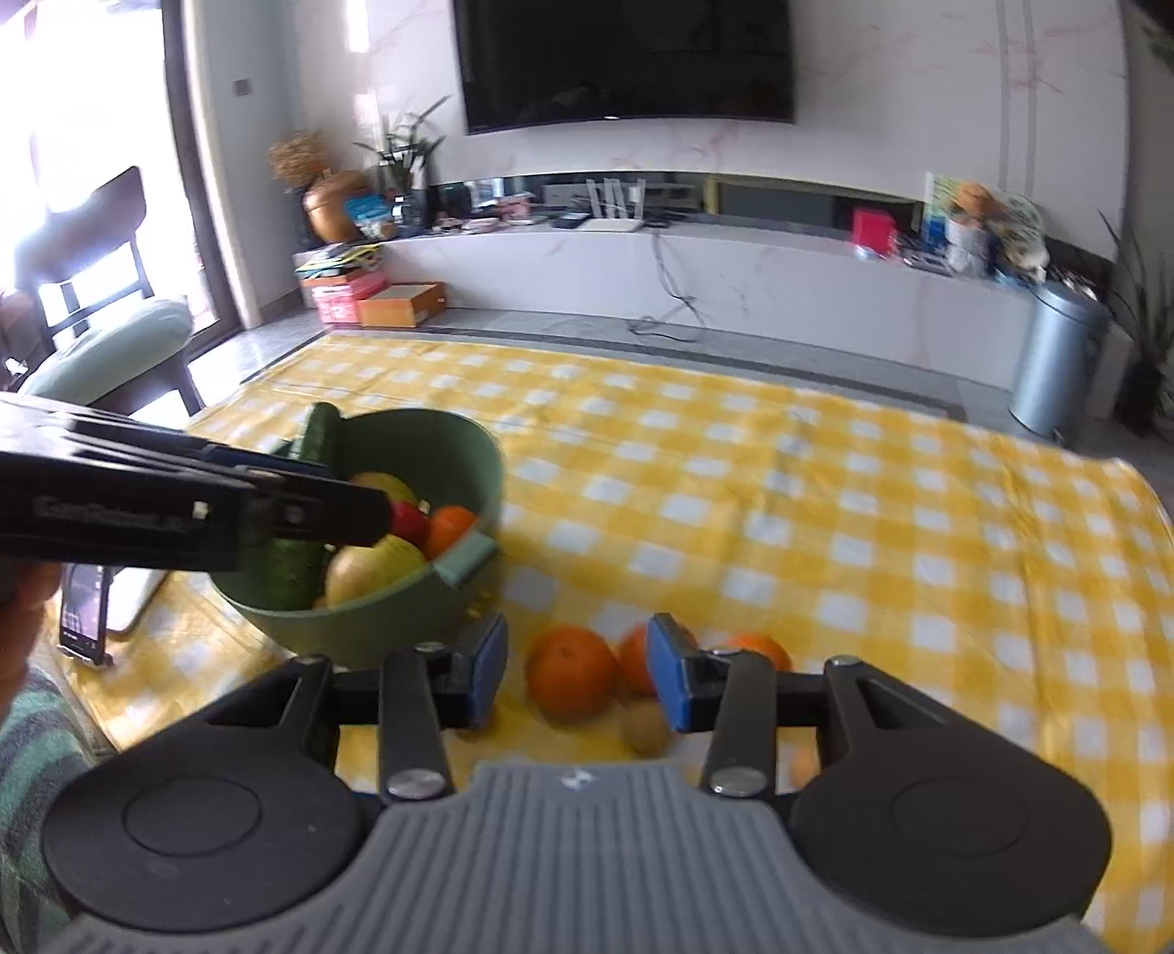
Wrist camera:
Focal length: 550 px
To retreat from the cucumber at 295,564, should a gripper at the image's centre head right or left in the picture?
right

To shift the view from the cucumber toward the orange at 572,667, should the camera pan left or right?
right

